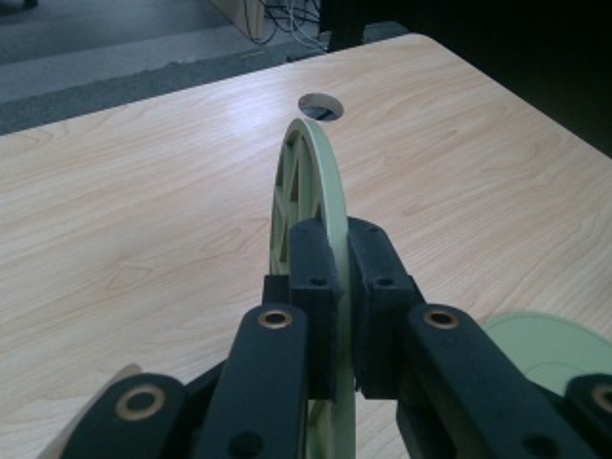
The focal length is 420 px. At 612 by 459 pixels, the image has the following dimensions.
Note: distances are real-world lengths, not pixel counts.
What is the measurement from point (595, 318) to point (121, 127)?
42.8 centimetres

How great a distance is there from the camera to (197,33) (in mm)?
1601

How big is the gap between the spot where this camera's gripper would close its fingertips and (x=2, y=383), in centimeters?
22.8

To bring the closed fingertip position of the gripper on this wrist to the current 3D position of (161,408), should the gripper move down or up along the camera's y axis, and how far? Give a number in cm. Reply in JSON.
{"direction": "down", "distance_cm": 1.8}

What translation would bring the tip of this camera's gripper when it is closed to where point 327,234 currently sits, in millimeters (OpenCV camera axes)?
(-1, -5, -10)

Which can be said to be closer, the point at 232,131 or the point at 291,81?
the point at 232,131

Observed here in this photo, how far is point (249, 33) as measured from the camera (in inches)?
63.66

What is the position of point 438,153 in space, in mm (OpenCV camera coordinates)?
(134, -77, 425)

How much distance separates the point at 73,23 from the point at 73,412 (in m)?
1.72

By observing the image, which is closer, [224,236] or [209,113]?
[224,236]

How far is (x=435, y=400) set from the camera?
6.3cm

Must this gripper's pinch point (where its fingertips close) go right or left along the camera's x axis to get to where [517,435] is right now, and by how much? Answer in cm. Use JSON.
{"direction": "right", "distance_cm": 1.9}

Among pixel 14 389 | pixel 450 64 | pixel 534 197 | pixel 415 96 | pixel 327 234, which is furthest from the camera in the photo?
pixel 450 64

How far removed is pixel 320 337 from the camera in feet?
0.26

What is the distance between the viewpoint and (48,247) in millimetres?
285

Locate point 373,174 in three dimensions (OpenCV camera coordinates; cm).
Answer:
(6.3, -5.1, 38.9)

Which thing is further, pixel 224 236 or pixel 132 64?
pixel 132 64

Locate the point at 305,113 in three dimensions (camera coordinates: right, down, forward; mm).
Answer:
(-1, -120, 429)

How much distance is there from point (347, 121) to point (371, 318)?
1.241 feet

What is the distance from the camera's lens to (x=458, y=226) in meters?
0.36

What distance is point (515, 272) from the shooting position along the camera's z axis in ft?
1.13

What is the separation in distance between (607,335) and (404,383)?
0.33 meters

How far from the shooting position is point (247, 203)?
34.1 centimetres

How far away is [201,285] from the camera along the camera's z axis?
0.943 ft

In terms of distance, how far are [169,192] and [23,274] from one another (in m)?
0.12

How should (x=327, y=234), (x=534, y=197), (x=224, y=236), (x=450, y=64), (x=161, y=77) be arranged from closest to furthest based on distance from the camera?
(x=327, y=234), (x=224, y=236), (x=534, y=197), (x=450, y=64), (x=161, y=77)

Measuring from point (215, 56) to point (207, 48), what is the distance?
57 millimetres
